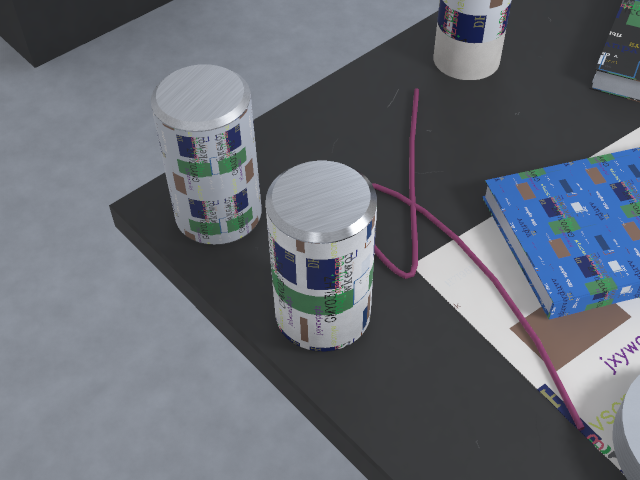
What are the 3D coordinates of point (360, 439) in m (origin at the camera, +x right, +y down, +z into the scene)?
(0.025, 0.125, 0.535)

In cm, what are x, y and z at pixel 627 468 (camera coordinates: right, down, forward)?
(18.4, 13.7, 51.1)

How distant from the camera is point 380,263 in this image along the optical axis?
625 millimetres

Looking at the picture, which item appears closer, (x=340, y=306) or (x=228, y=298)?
(x=340, y=306)

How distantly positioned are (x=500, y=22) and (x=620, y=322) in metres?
0.278

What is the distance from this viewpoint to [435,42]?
0.762 m

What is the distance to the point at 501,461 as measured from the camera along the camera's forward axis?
524 millimetres

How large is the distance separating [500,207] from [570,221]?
5.1cm

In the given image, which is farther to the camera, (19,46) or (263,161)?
(19,46)

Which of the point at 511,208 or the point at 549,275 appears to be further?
the point at 511,208

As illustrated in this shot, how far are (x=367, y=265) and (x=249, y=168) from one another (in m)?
0.125

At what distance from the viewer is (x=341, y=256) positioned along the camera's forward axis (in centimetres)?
49.7

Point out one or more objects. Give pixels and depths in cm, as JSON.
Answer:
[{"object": "can", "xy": [322, 253], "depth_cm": 49.2}]

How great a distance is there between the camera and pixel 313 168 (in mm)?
517

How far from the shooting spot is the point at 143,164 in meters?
1.925

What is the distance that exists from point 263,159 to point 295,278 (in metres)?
0.202

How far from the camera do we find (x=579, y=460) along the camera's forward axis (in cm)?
52.4

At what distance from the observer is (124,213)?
2.164ft
